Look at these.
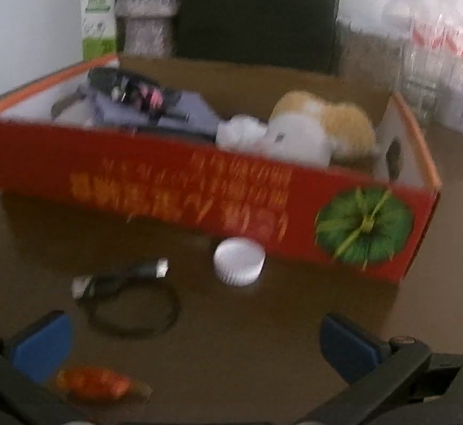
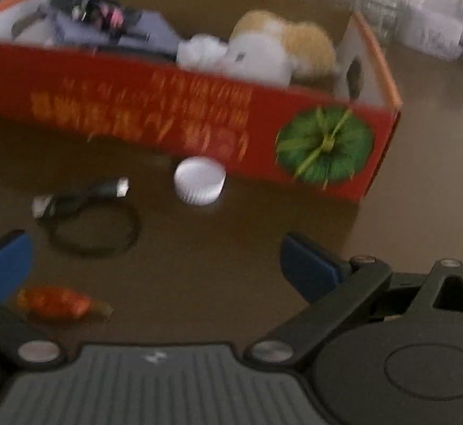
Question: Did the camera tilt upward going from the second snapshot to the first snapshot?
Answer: yes

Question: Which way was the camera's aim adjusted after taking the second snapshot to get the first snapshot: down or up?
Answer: up

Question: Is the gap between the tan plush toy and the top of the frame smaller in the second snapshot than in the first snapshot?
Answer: yes

